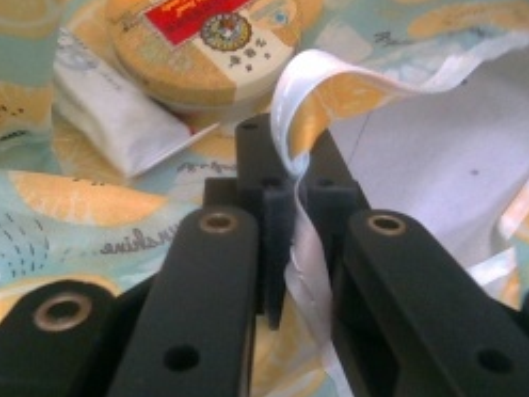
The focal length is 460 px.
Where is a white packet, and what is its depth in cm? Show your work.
Position in the image: (114, 120)
Opposite edges: (92, 141), (132, 83)
Size in pixels = √((132 - 92)² + (141 - 83)²) = 70 px
Actual size ≈ 2.8 cm
Depth = focal length · actual size / size in pixels = 460 · 2.8 / 70 = 18.4 cm
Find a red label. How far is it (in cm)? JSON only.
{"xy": [193, 7], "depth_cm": 18.7}
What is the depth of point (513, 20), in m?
0.196
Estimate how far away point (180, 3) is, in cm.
18.7
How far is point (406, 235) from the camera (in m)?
0.077
